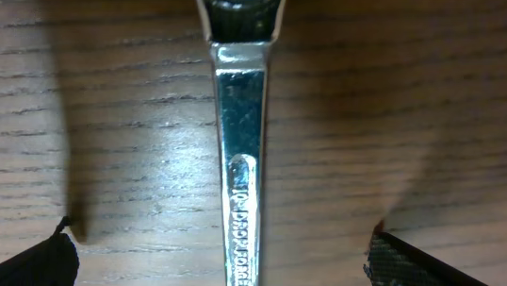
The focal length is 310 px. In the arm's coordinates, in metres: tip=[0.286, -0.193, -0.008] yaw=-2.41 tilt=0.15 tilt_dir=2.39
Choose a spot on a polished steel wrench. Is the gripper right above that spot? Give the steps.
Polished steel wrench: pixel (239, 101)
Spot straight below the gripper: (218, 259)
Error right in the picture ≈ 0.005 m
Error up in the picture ≈ 0.053 m
Picture right, in the arm's axes = (cos(yaw), sin(yaw)) = (cos(-2.41), sin(-2.41)) = (-0.744, -0.668)
Picture up, in the arm's axes = (-sin(yaw), cos(yaw)) = (0.668, -0.744)
Move = error right × picture right + error up × picture up = 0.005 × (-0.744, -0.668) + 0.053 × (0.668, -0.744) = (0.032, -0.043) m
Target = tip + move = (0.286, -0.193) + (0.032, -0.043) = (0.318, -0.236) m
Length of the move = √(0.032² + (-0.043)²) = 0.054 m
Lined up (within 0.02 m)? 0.054 ≥ 0.02, so no
